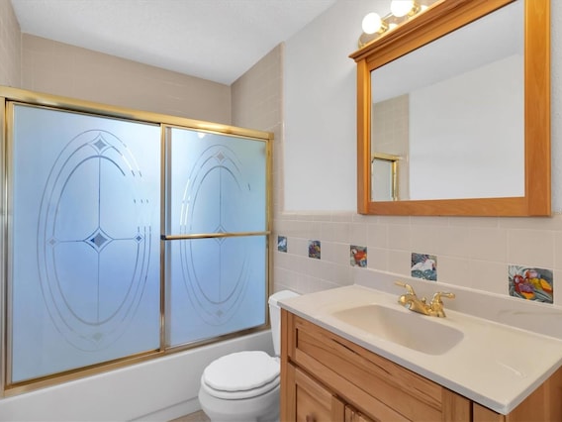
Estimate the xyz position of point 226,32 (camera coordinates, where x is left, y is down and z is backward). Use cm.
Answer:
(37, -119, -196)

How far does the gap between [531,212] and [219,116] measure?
2422 mm

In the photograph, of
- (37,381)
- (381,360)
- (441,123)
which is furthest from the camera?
(37,381)

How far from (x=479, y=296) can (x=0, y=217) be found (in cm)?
203

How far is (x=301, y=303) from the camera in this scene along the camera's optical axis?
1214 millimetres

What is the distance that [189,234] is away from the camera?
1914 mm

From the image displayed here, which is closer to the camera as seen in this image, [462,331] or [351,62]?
[462,331]

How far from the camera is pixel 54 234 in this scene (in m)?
1.49

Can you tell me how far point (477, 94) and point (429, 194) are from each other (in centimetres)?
39

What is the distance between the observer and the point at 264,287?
2226 mm

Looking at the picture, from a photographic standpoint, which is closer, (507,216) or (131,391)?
(507,216)

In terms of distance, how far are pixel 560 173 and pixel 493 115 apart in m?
0.28

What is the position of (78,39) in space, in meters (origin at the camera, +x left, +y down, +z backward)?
(1.40, -1.18, -2.02)

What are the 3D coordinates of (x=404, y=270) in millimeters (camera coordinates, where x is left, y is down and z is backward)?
(-542, 264, -1323)

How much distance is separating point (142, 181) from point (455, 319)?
1683 millimetres

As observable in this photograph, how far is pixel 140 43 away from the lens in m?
2.08

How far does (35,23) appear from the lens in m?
1.84

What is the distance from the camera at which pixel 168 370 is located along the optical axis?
1.77 m

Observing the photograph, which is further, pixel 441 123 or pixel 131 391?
pixel 131 391

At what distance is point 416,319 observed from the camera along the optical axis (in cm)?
112

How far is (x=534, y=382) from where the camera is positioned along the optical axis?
2.24 feet

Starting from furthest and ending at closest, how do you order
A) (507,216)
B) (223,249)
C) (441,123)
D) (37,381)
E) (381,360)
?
(223,249) > (37,381) > (441,123) > (507,216) > (381,360)

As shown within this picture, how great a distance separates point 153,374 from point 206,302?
50 cm
